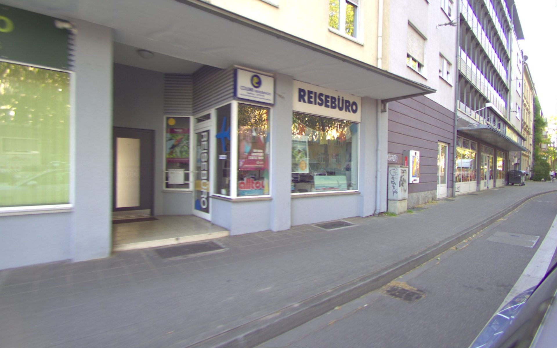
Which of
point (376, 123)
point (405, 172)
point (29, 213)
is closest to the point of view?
point (29, 213)

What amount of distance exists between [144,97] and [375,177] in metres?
6.26

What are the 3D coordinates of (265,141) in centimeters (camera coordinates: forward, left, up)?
(603, 19, 59)

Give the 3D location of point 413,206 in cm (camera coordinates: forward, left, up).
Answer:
(992, -480, -117)

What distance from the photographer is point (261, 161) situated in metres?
5.91

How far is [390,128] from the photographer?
858 centimetres

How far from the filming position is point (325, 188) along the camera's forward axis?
7.21 metres

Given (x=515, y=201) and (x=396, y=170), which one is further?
(x=515, y=201)

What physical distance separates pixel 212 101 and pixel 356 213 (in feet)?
15.2

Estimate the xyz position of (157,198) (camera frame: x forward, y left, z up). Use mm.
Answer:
(7113, 2894, -665)

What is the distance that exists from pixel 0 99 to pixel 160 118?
3.31 m

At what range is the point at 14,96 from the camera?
4044 millimetres

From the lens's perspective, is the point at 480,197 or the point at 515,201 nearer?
the point at 515,201

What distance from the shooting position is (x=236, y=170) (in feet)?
18.2

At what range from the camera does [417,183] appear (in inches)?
401

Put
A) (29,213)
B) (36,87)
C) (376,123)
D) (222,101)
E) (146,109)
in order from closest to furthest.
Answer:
(29,213), (36,87), (222,101), (146,109), (376,123)

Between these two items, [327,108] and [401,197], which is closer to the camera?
[327,108]

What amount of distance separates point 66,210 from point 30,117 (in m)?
1.44

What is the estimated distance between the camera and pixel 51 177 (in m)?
4.31

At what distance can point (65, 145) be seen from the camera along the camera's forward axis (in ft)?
14.0

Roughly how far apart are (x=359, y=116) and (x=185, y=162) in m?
4.73

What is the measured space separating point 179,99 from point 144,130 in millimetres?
1114

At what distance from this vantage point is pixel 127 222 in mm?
6554
